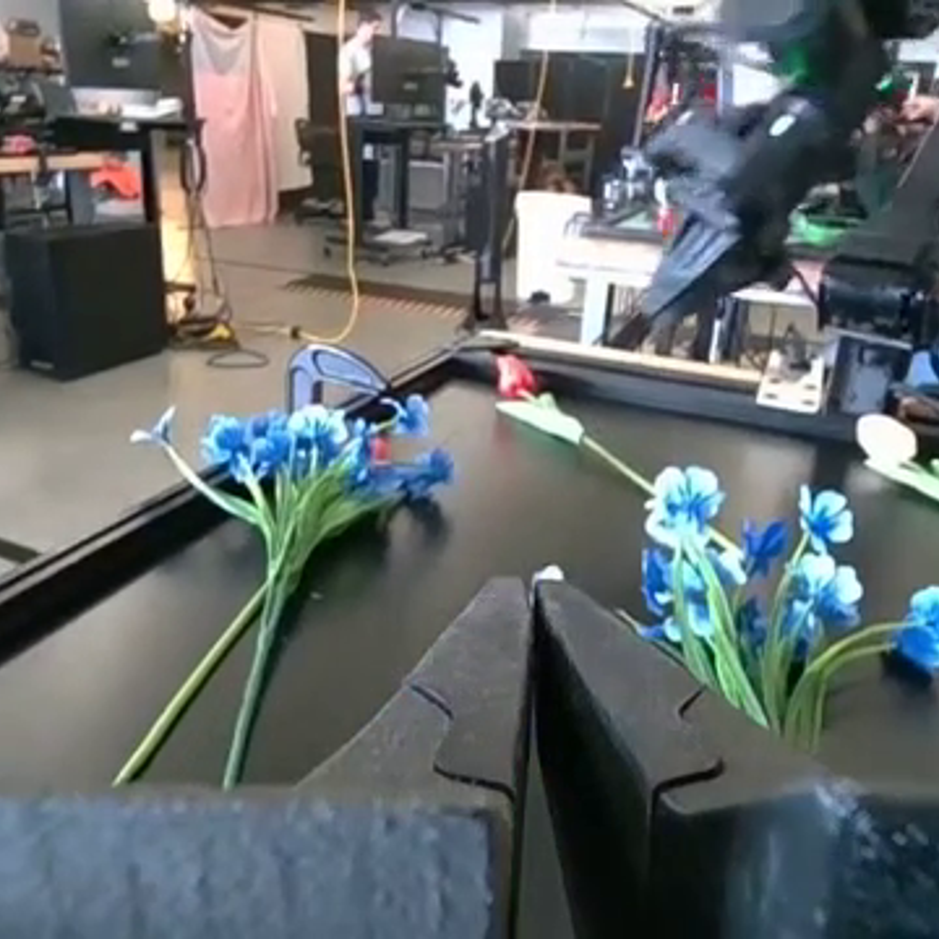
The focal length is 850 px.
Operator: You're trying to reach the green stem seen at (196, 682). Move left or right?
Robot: left
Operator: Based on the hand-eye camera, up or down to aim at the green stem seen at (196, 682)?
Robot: down
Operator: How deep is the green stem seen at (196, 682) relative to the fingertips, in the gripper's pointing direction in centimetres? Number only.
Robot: 21.1
